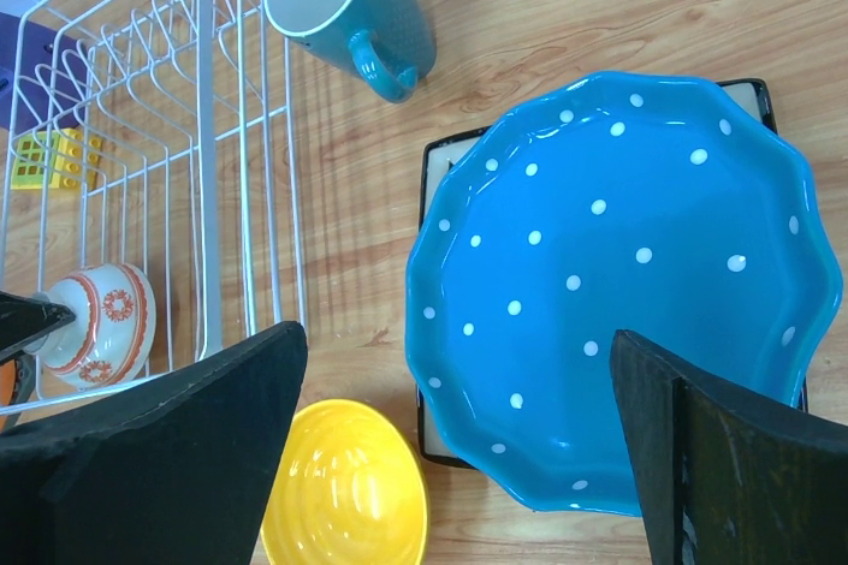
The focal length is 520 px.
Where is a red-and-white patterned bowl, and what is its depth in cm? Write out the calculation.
Position in the image: (93, 354)
Endpoints: (92, 268), (92, 387)
Size in pixels = 387 - 268 = 119 px
Real size: about 9.9 cm
Distance = focal length * real size / size in pixels = 520 * 9.9 / 119 = 43.3 cm
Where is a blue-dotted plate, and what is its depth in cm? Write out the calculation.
Position in the image: (624, 216)
Endpoints: (434, 411), (799, 154)
Size in pixels = sqrt((799 - 434)^2 + (411 - 154)^2) = 446 px
Real size: about 19.1 cm
Distance = focal length * real size / size in pixels = 520 * 19.1 / 446 = 22.3 cm
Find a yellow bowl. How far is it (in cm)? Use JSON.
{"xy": [348, 499], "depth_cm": 33.7}
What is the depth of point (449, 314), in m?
0.280
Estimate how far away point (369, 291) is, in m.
0.381
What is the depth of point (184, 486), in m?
0.089
